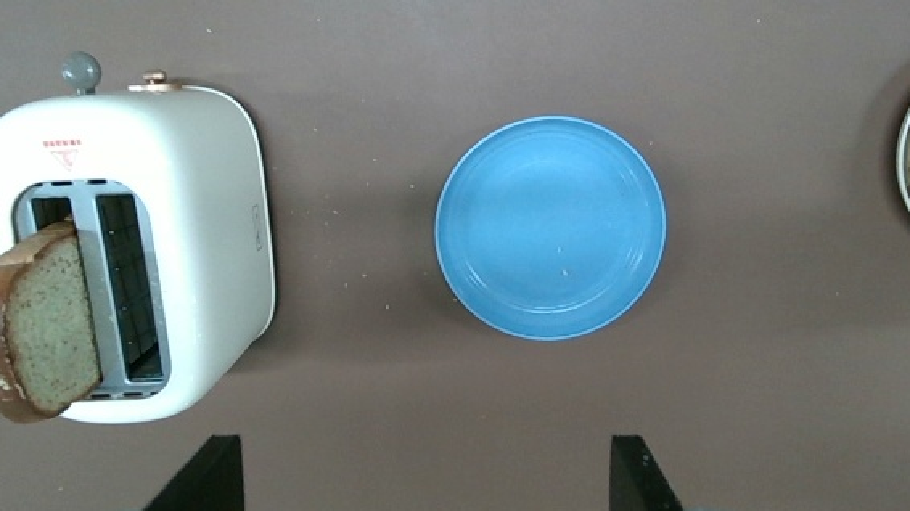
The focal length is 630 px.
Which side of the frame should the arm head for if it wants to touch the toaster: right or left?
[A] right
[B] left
B
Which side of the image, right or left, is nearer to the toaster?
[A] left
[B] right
A
